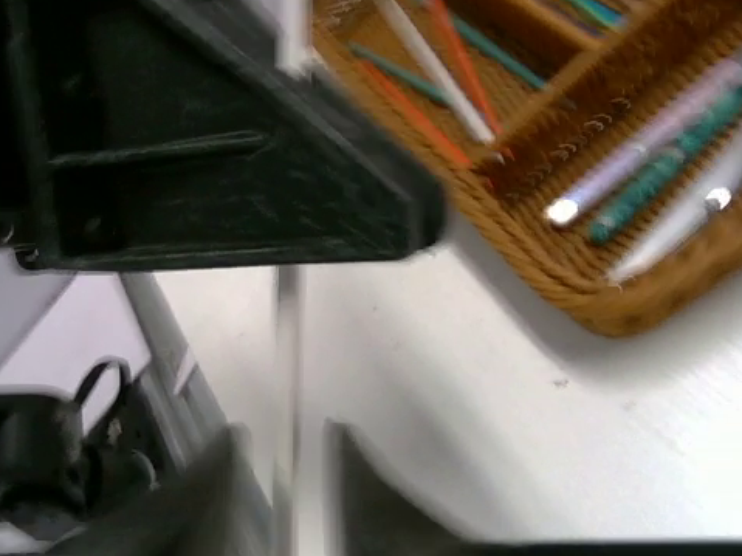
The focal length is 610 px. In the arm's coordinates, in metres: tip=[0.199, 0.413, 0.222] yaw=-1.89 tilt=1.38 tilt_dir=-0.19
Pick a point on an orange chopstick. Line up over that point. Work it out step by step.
Orange chopstick: pixel (423, 129)
Spot straight below the gripper: (539, 553)
Offset right in the picture ≈ -0.011 m
Offset up in the picture ≈ 0.238 m
Picture right, in the arm's axes = (cos(yaw), sin(yaw)) = (cos(-1.89), sin(-1.89)) = (-0.314, -0.949)
Picture up, in the arm's axes = (-sin(yaw), cos(yaw)) = (0.949, -0.314)
Move = offset right × picture right + offset up × picture up = -0.011 × (-0.314, -0.949) + 0.238 × (0.949, -0.314) = (0.229, -0.064) m
Target = tip + move = (0.199, 0.413) + (0.229, -0.064) = (0.428, 0.349) m
Length of the move = √(0.229² + (-0.064)²) = 0.238 m
Already lined up (within 0.02 m)? 0.238 ≥ 0.02, so no
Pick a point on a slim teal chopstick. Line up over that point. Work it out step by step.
Slim teal chopstick: pixel (389, 67)
Spot straight below the gripper: (539, 553)
Offset right in the picture ≈ -0.048 m
Offset up in the picture ≈ 0.363 m
Picture right, in the arm's axes = (cos(yaw), sin(yaw)) = (cos(-1.89), sin(-1.89)) = (-0.314, -0.949)
Picture up, in the arm's axes = (-sin(yaw), cos(yaw)) = (0.949, -0.314)
Move = offset right × picture right + offset up × picture up = -0.048 × (-0.314, -0.949) + 0.363 × (0.949, -0.314) = (0.360, -0.068) m
Target = tip + move = (0.199, 0.413) + (0.360, -0.068) = (0.559, 0.345) m
Length of the move = √(0.360² + (-0.068)²) = 0.366 m
Already lined up (within 0.02 m)? 0.366 ≥ 0.02, so no
